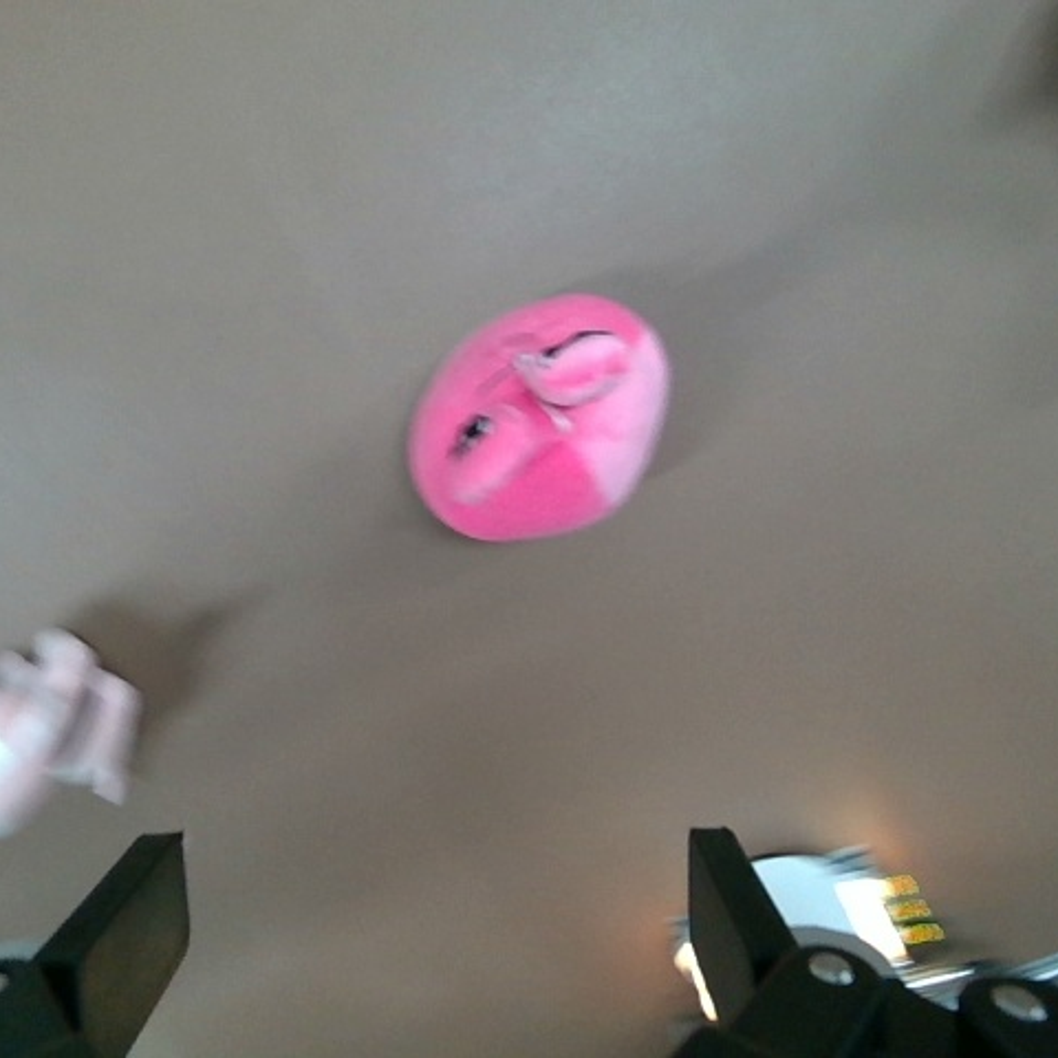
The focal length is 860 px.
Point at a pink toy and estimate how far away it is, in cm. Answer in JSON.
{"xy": [536, 428], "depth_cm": 57.5}
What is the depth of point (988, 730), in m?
0.72
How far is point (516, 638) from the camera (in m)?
0.71
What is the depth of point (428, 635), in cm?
71.3
